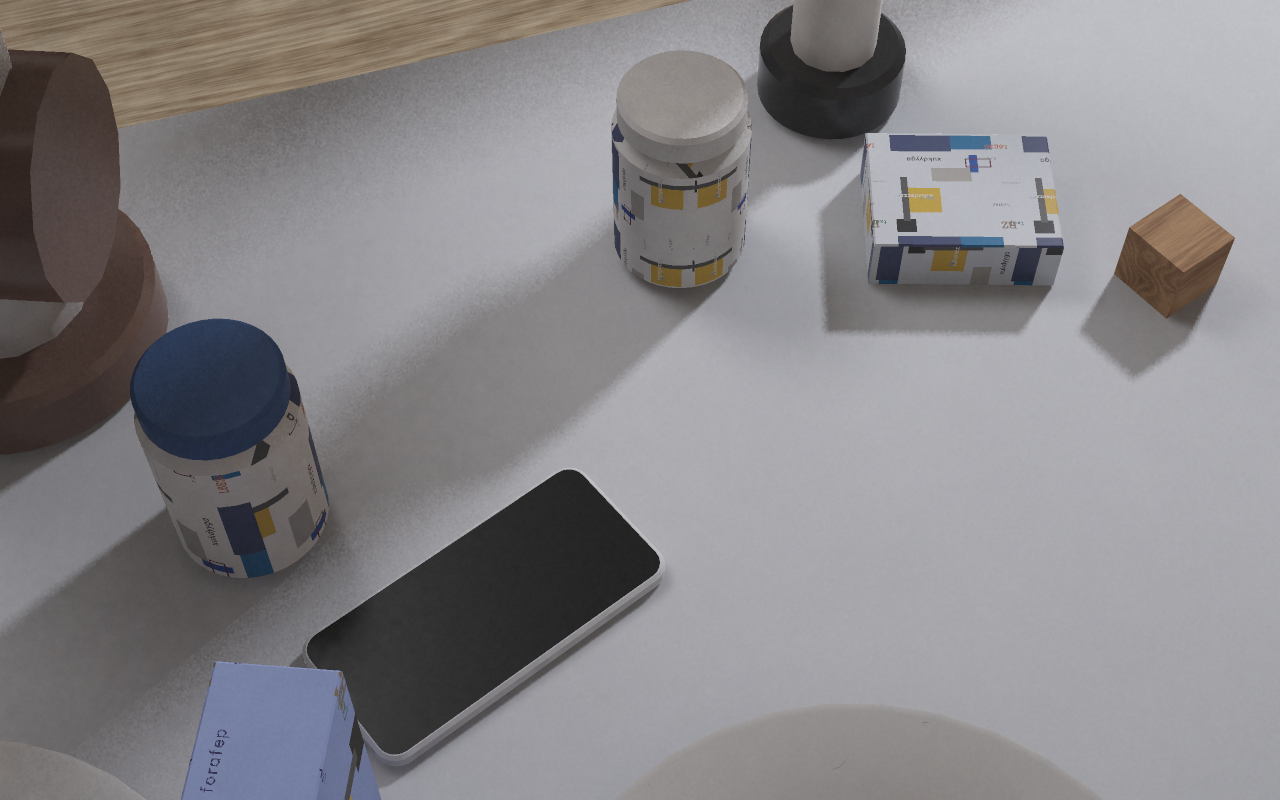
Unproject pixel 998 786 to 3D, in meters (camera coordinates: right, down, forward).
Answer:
(0.135, 0.145, 0.682)

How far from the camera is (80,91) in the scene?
0.732m

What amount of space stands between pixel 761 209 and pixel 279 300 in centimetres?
23.2

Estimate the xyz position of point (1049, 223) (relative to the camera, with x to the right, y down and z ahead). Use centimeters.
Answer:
(18.7, -8.1, 82.9)

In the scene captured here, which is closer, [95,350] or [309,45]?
[95,350]

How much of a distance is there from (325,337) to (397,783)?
22.3 centimetres

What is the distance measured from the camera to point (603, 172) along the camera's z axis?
2.908 feet

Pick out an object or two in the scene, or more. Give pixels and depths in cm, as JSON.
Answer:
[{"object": "jar", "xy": [680, 168], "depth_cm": 77.5}]

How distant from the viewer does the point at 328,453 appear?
79.2 centimetres

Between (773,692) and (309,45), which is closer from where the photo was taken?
(773,692)

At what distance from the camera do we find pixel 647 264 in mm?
829

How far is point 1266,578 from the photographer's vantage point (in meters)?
0.754

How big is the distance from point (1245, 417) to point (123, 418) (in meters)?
0.496

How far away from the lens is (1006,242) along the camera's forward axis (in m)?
0.822

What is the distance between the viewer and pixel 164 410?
67.9 cm

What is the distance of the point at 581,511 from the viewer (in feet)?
2.508

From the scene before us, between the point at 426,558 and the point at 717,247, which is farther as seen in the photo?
the point at 717,247

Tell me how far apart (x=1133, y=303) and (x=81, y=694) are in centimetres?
49.3
